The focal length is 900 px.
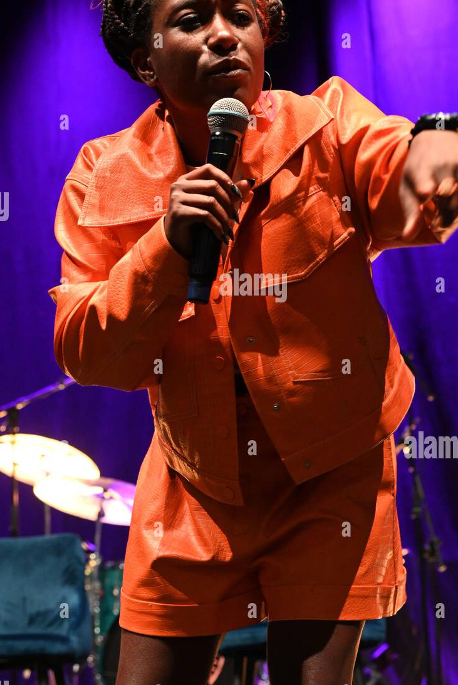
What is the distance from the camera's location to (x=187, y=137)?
1520 mm

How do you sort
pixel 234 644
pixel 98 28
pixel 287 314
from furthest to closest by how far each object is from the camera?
1. pixel 98 28
2. pixel 234 644
3. pixel 287 314

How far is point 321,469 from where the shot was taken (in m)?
1.36

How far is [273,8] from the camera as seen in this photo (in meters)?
1.69

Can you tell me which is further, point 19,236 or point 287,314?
point 19,236

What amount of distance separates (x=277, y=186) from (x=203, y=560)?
0.59m

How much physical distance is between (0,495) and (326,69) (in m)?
2.23

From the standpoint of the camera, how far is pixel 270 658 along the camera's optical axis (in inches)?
56.1

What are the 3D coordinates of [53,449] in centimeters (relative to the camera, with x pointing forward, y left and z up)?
(369, 71, -44)

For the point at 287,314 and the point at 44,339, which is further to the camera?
the point at 44,339

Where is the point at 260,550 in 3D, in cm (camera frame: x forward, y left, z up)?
(143, -5, -33)

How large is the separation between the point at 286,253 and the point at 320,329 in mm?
127

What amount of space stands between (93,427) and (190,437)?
253 cm

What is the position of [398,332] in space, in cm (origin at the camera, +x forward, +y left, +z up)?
(365, -69, 4)

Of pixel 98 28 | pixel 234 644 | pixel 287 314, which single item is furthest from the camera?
pixel 98 28

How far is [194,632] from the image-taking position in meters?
1.43

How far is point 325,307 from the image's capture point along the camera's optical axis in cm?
137

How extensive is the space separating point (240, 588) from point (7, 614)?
2133mm

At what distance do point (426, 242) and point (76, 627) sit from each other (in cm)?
242

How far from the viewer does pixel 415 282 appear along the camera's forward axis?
3628 mm

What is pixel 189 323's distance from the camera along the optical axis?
1.42 meters

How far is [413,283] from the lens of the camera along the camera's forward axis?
363cm

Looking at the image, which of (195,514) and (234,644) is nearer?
(195,514)
